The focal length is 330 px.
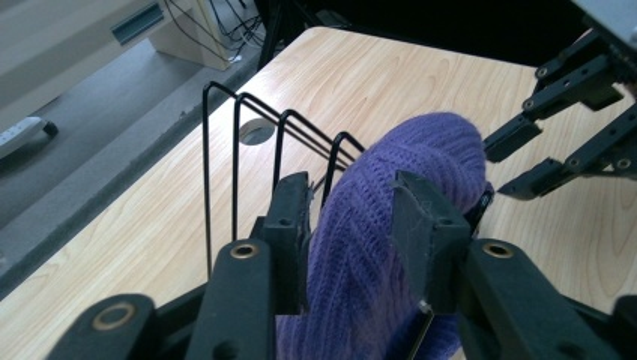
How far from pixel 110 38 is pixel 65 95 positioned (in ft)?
2.49

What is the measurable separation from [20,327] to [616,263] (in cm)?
52.5

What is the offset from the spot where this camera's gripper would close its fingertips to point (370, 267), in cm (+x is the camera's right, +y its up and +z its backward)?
(0.9, -2.4, -0.4)

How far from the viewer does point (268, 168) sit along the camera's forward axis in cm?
37.7

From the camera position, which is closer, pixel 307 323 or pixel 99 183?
pixel 307 323

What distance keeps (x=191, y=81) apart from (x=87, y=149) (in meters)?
0.53

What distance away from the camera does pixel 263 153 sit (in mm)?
393

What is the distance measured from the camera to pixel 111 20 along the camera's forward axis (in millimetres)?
1116

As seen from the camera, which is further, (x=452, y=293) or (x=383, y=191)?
(x=383, y=191)

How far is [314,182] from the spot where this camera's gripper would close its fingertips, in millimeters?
242

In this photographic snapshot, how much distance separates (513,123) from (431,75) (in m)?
0.23

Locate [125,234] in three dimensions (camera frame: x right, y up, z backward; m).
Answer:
(-0.209, -0.059, -0.350)

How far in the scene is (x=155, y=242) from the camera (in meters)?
0.34

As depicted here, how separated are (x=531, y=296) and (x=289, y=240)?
0.05m

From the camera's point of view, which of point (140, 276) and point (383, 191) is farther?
point (140, 276)

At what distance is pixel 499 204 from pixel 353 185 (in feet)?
0.79

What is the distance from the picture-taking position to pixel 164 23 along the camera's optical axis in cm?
126.8

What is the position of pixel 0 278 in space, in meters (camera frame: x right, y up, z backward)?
(-1.024, -0.316, -1.046)

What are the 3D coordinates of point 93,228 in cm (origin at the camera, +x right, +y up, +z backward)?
(-25.1, -5.4, -36.1)

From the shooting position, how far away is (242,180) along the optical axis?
0.37 m

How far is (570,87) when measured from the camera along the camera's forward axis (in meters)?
0.20

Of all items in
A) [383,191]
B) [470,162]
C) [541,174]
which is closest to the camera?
[383,191]

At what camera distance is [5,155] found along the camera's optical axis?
1.32 meters

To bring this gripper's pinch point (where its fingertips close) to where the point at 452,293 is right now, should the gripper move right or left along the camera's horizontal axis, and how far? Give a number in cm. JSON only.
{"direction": "right", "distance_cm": 2.1}

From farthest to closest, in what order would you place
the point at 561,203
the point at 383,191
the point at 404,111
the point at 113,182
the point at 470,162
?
the point at 113,182 → the point at 404,111 → the point at 561,203 → the point at 470,162 → the point at 383,191

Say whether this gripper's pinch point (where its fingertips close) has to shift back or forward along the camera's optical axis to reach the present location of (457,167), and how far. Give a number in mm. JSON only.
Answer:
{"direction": "forward", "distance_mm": 27}

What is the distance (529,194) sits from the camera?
21.3cm
